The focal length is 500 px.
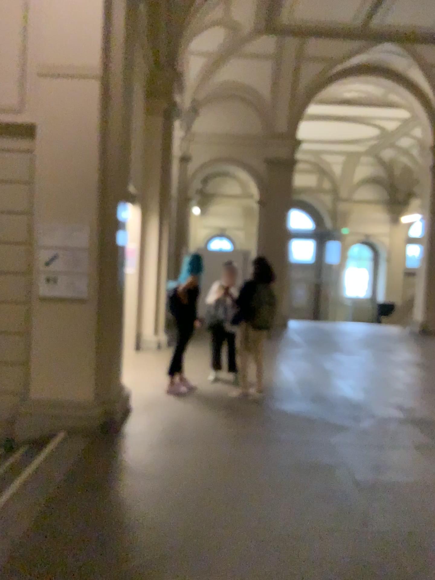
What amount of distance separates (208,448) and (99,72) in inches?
132

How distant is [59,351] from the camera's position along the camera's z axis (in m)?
4.42

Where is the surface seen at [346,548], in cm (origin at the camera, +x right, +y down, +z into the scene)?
(71, 144, 274)

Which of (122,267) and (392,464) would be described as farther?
(122,267)

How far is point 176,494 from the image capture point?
3.28 meters

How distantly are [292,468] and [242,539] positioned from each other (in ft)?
3.50

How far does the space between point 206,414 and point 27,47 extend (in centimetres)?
373

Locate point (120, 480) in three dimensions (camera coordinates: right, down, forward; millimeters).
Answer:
(-680, 1327, 3430)

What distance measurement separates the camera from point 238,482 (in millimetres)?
3490

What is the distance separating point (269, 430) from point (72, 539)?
226 cm

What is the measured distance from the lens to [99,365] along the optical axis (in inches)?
181

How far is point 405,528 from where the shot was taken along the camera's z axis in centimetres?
301

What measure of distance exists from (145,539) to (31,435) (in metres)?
2.04

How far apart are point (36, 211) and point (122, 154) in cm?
97

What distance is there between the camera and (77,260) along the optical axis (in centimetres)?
435

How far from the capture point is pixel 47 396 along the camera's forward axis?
14.5ft

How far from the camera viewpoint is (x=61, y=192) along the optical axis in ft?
14.2

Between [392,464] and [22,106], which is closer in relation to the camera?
[392,464]

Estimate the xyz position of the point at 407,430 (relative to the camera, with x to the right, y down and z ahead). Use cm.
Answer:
(179, 134, 468)

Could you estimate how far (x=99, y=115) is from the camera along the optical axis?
4.36 meters
